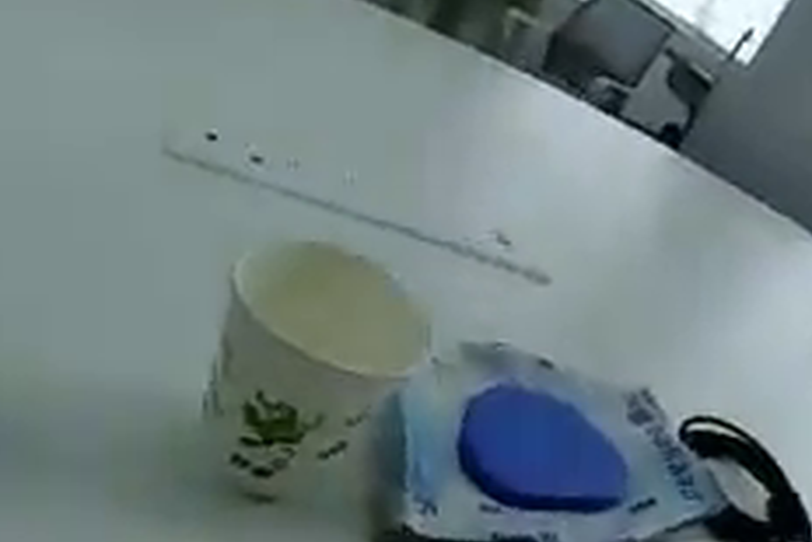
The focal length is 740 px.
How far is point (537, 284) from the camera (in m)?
0.521
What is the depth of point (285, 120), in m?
0.548
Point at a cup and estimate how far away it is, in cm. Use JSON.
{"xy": [299, 368], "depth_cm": 22.7}
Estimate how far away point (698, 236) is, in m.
0.839
